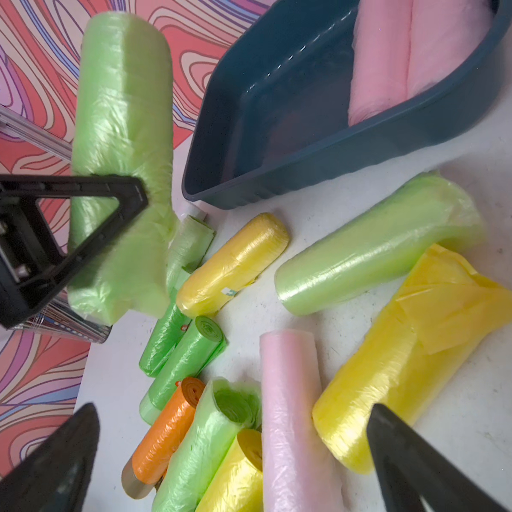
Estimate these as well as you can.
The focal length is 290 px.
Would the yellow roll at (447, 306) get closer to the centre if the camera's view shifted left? no
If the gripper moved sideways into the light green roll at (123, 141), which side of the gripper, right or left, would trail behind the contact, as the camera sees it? right
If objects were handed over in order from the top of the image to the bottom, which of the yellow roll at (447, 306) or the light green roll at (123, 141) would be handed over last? the yellow roll
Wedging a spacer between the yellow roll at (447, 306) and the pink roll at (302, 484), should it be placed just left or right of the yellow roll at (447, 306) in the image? left
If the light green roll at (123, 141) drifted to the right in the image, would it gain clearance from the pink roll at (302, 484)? no
